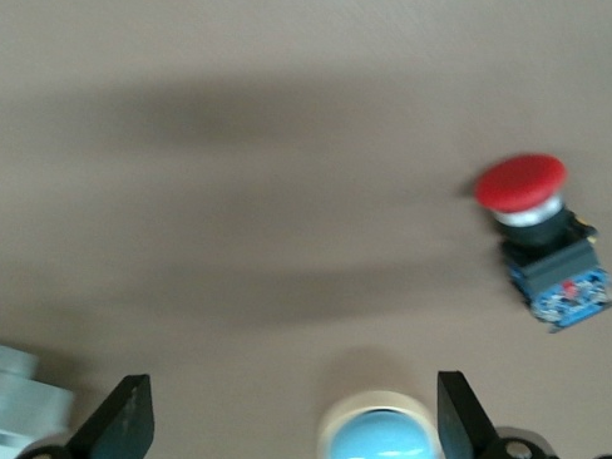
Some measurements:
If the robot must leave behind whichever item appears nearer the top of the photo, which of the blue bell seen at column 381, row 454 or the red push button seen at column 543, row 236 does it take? The blue bell
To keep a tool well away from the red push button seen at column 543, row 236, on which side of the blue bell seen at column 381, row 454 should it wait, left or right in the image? Left
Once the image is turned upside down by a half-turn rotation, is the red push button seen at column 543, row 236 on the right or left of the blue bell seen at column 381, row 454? Left
